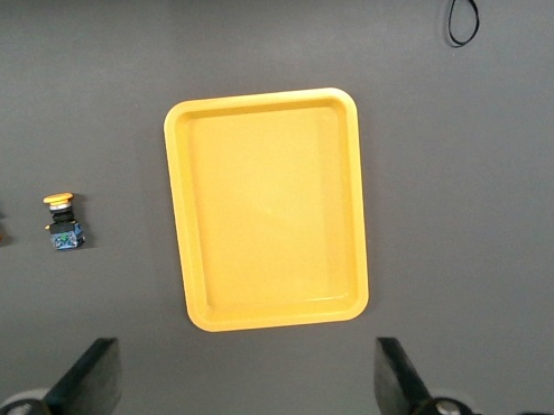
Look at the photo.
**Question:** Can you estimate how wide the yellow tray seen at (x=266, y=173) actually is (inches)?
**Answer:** I'd say 10 inches.

